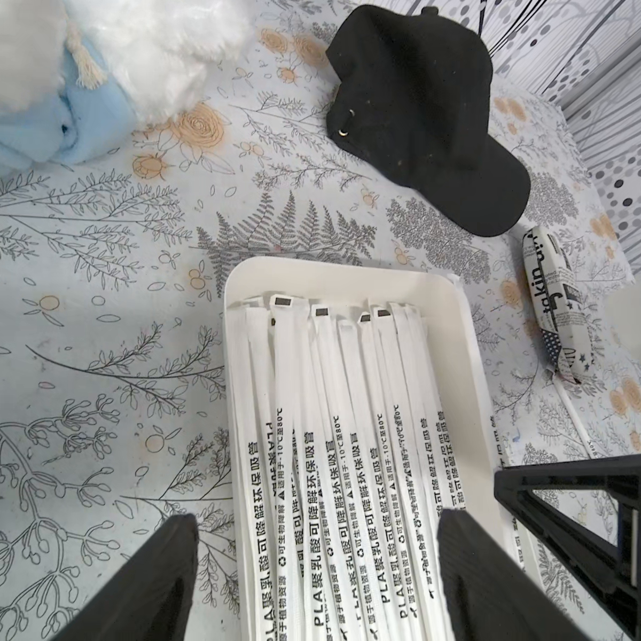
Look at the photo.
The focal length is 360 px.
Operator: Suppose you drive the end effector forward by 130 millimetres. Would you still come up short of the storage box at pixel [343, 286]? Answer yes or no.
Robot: Yes
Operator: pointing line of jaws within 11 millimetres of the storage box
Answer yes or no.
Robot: No
